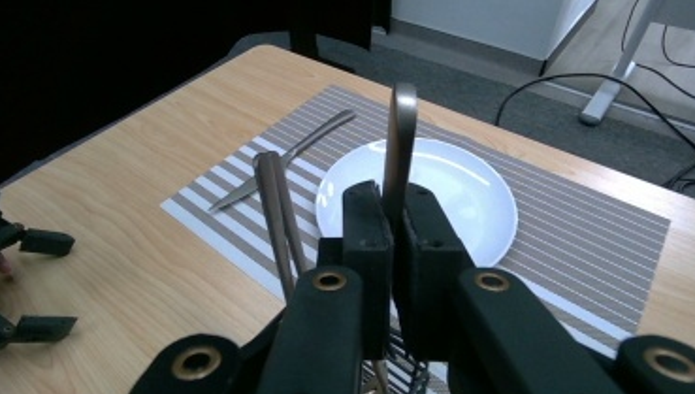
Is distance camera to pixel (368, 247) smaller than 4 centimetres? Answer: Nope
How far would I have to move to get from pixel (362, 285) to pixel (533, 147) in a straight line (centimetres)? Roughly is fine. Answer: 48 centimetres
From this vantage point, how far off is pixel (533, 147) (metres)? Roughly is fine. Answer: 0.49 metres
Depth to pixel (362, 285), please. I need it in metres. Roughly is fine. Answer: 0.07 metres
